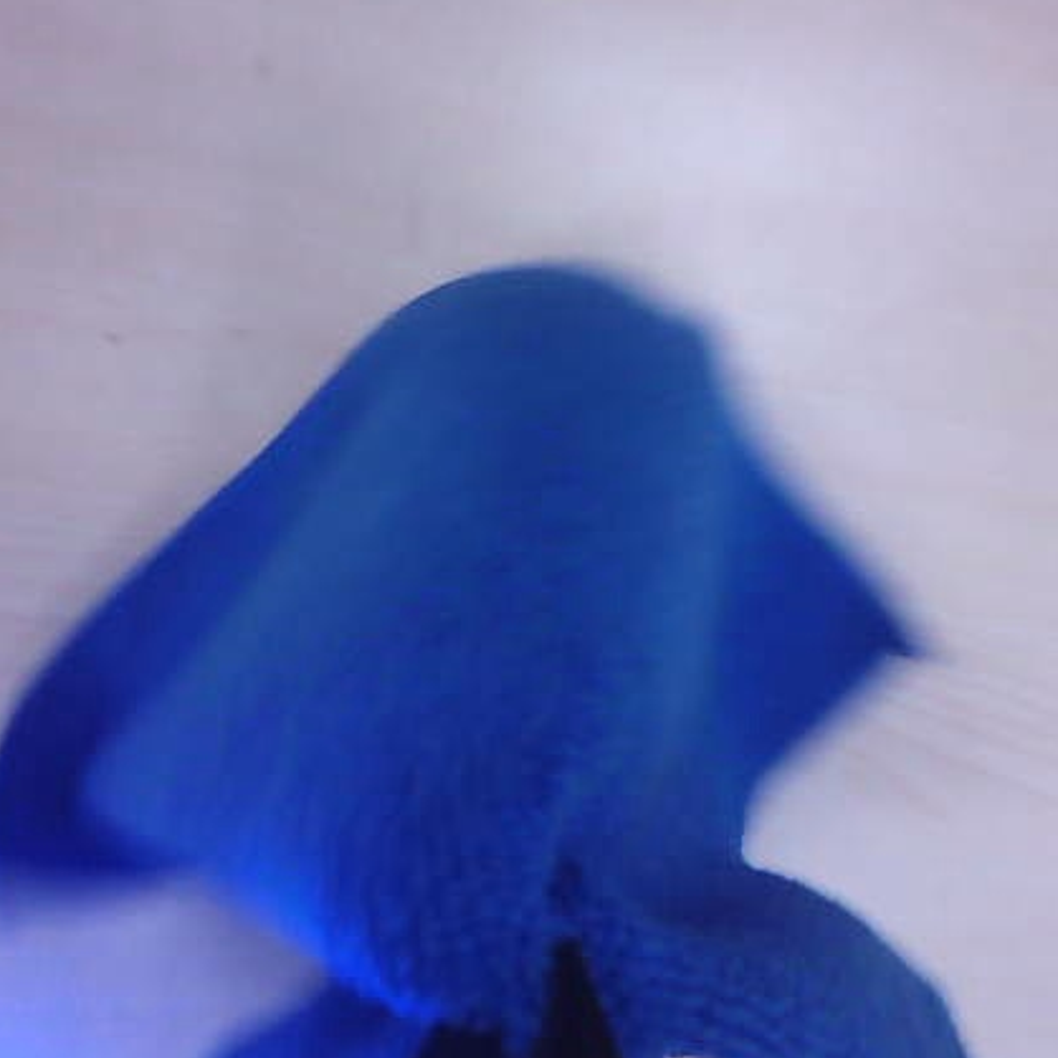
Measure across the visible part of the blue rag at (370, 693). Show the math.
Physical span ≈ 17.4 cm
Endpoints: (26, 693), (841, 693)
Span in pixels = 841 - 26 = 815 px
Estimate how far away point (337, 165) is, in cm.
24.0
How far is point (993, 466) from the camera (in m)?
0.267
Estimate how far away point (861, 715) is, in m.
0.266
